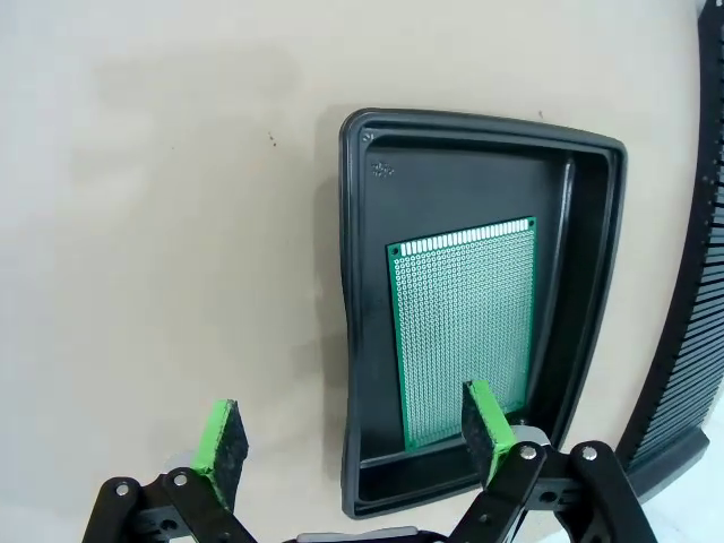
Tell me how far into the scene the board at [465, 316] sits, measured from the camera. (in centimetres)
19.2
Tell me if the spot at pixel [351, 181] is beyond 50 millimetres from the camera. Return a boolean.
true
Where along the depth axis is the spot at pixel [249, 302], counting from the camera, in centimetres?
16.0
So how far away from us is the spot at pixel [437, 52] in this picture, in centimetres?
15.0
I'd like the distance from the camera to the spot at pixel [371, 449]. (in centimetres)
20.3
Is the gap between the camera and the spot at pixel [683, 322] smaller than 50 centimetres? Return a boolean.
true
